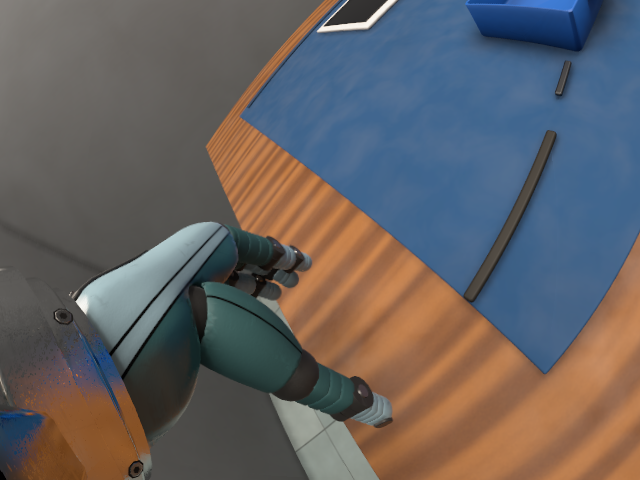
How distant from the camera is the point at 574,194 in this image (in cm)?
14.5

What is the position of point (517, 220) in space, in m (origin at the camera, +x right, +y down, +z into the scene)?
(0.127, -0.013, 0.166)

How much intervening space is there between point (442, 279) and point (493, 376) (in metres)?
0.08

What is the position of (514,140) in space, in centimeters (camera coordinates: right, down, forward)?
(14.8, -7.6, 18.9)

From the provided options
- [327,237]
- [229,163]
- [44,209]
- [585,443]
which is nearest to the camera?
[585,443]

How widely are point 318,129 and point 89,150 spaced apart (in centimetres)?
104.4

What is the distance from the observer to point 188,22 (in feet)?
2.73

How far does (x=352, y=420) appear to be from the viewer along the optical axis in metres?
0.20

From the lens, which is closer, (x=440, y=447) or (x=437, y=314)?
(x=440, y=447)

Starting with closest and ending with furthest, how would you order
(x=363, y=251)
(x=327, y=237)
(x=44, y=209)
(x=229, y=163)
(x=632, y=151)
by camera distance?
(x=632, y=151)
(x=363, y=251)
(x=327, y=237)
(x=229, y=163)
(x=44, y=209)

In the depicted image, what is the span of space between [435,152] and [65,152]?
1274 millimetres

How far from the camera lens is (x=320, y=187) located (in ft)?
1.11

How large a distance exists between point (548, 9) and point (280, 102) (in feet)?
1.56

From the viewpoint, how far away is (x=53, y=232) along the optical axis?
3.133 ft

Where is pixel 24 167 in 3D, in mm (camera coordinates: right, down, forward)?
(-1181, -290, 769)

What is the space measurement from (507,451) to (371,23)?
0.57 m

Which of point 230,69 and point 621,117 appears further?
point 230,69

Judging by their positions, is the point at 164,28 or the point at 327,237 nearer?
the point at 327,237

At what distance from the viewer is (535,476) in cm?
10.0

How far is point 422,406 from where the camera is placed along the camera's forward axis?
0.556ft

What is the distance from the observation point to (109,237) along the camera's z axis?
110.5cm

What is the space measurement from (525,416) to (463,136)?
21.3 centimetres

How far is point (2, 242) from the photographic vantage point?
0.75m
